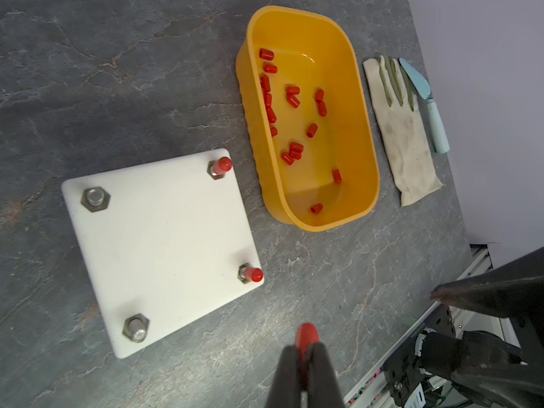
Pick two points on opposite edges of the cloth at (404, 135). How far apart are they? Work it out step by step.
Real span ~ 25.3 cm
Edges: (382, 56), (422, 197)
Span in pixels = sqrt((422 - 382)**2 + (197 - 56)**2) = 147 px
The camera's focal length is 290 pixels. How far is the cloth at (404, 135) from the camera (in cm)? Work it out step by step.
Distance = focal length * real span / span in pixels = 290 * 25.3 / 147 = 49.9 cm
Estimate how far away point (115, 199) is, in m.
0.18
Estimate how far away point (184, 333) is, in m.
0.30
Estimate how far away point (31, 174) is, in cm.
24.6
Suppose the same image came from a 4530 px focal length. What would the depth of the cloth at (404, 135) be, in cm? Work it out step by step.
Distance = focal length * real span / span in pixels = 4530 * 25.3 / 147 = 779.7 cm
